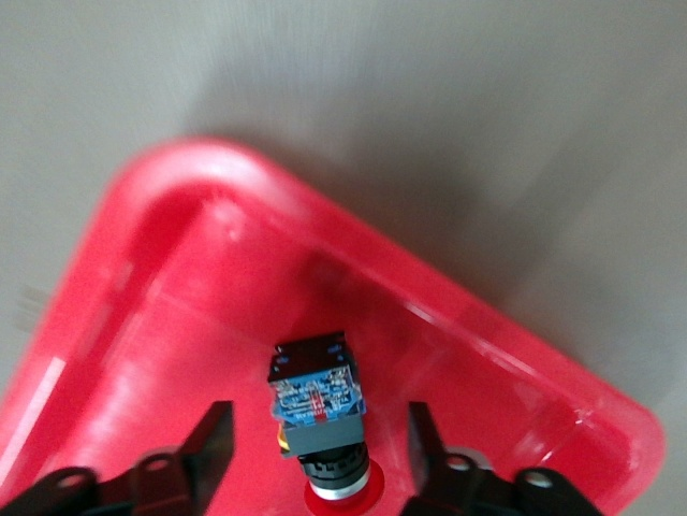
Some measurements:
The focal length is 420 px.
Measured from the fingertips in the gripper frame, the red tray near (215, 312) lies 46 mm left, 40 mm up and 17 mm forward.
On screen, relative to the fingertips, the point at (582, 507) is lower.
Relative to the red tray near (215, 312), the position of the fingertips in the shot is lower.
